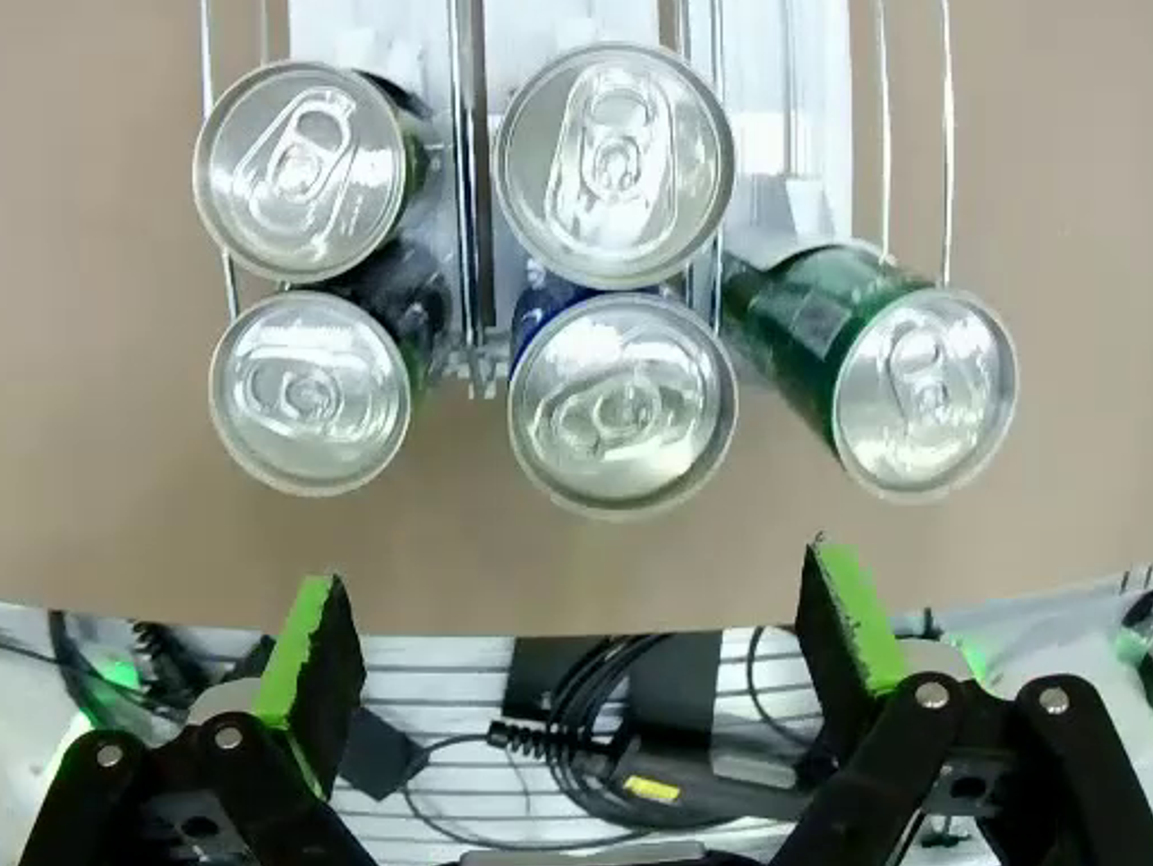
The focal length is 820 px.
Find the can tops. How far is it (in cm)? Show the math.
Pixel: (621, 404)
Endpoints: (507, 413), (735, 394)
Size in pixels = sqrt((735 - 507)**2 + (413 - 394)**2) = 229 px
Real size ~ 5.1 cm
Distance = focal length * real size / size in pixels = 820 * 5.1 / 229 = 18.3 cm
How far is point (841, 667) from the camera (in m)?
0.110
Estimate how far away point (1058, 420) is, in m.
0.331
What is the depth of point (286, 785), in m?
0.089
